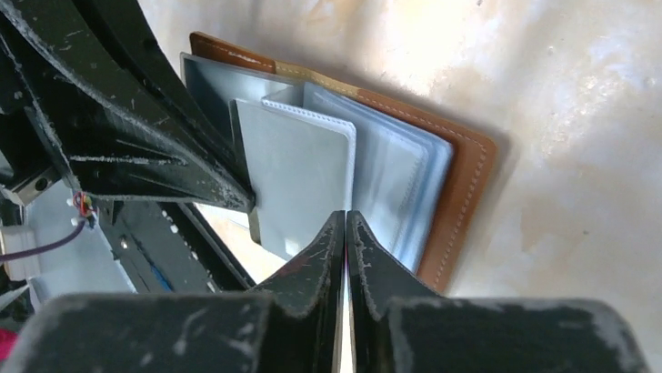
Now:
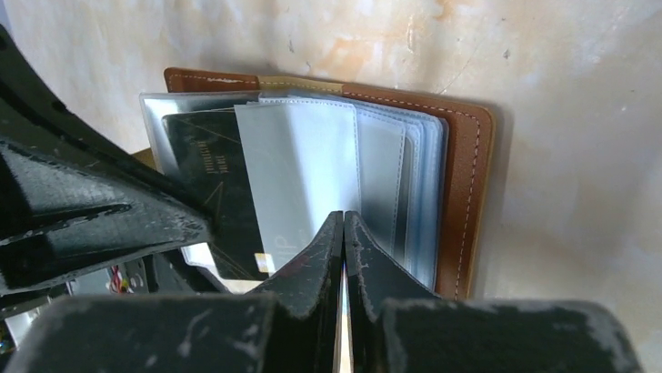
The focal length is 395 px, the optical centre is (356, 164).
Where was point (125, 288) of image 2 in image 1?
[87, 207]
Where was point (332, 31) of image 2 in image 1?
out of view
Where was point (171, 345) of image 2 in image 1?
on the gripper
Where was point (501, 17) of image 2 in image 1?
out of view
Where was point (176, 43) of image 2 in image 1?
out of view
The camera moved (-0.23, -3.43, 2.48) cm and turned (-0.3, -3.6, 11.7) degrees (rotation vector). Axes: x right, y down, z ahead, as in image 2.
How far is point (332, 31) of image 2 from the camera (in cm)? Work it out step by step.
Same point in image 1: out of view, so can't triangulate
Depth by eye ≈ 14.2 cm
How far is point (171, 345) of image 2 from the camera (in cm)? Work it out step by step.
Same point in image 1: it moves with the camera, so can't triangulate
Depth by eye ≈ 3.1 cm
